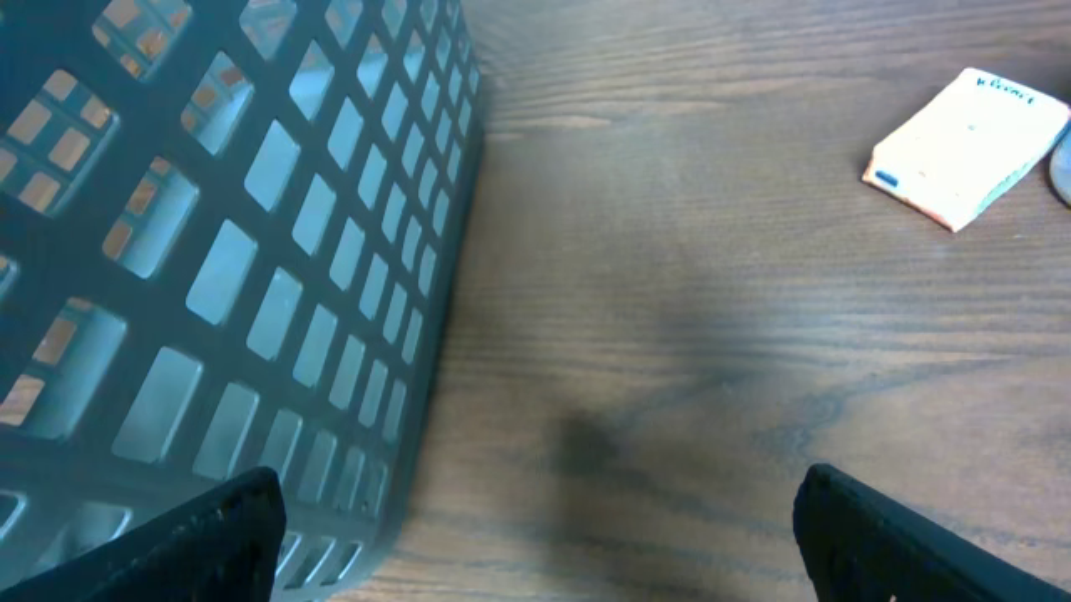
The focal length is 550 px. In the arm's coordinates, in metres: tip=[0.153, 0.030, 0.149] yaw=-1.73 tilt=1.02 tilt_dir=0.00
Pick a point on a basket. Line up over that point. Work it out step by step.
Basket: at (240, 142)
Spot straight below the gripper: (626, 571)
Offset right in the image ≈ -0.072 m
Offset up in the image ≈ 0.084 m
Image right, in the arm's axes = (cos(yaw), sin(yaw)) = (cos(-1.73), sin(-1.73)) = (-0.159, -0.987)
Image up, in the arm's axes = (-sin(yaw), cos(yaw)) = (0.987, -0.159)
Move = offset right × image right + offset up × image up = -0.072 × (-0.159, -0.987) + 0.084 × (0.987, -0.159) = (0.094, 0.058) m
Target = tip + move = (0.153, 0.030) + (0.094, 0.058) = (0.247, 0.088) m
Distance to move = √(0.094² + 0.058²) = 0.110 m
Lined up before moving (within 0.02 m)? 0.110 ≥ 0.02, so no
